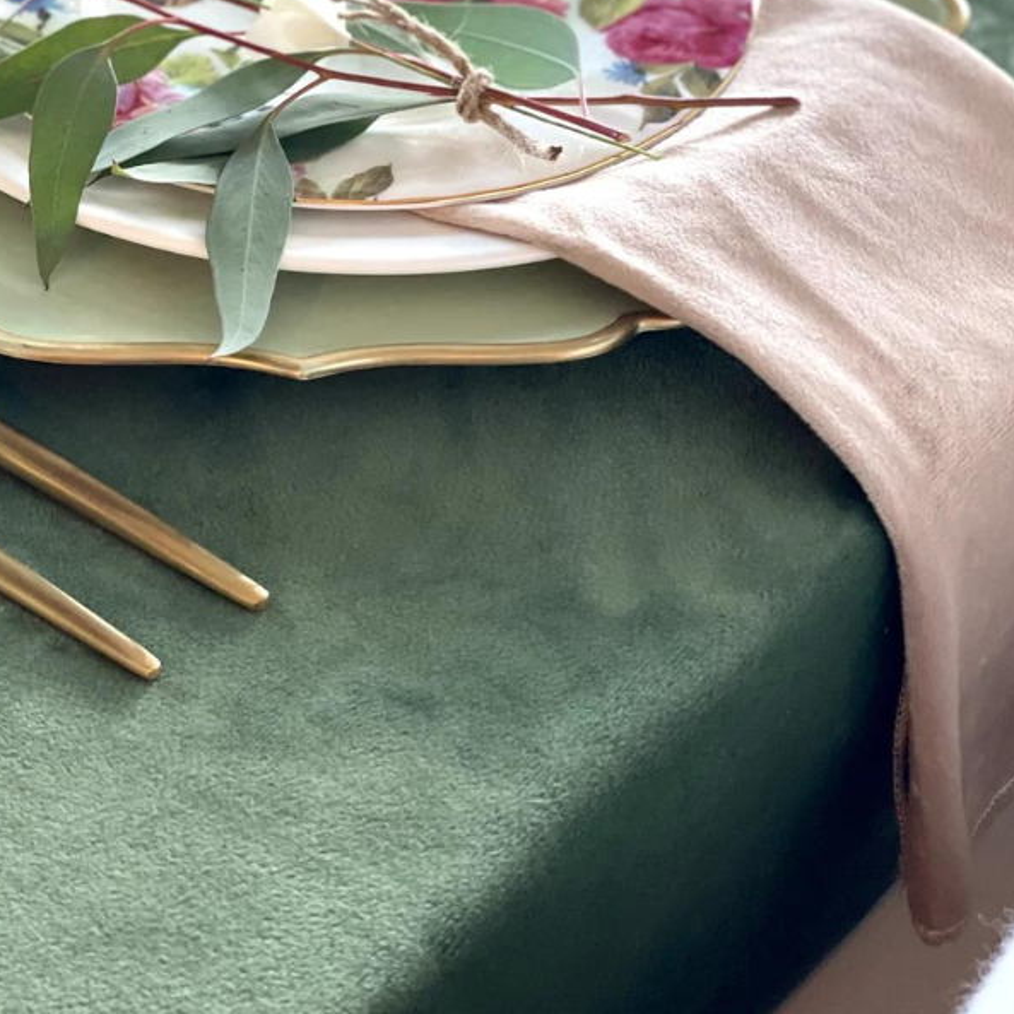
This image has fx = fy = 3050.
Please report the distance between the lens and the eucalyptus leaf at (294, 123). A rough figure will do.
=> 72cm
How far is the twine bow from where the picture was taken? A rough figure will do.
=> 72cm
